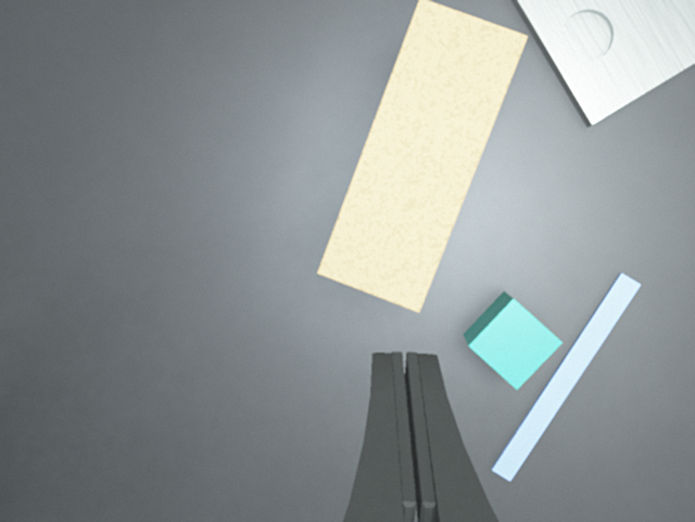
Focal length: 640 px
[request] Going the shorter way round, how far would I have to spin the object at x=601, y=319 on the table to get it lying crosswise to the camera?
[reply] 59°
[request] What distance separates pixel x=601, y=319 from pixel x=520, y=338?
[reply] 0.067 metres
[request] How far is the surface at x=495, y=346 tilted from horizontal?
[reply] 0°
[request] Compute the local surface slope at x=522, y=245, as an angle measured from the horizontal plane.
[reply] 0°
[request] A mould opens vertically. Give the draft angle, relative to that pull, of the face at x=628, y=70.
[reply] 90°
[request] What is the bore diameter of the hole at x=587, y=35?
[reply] 0.032 metres
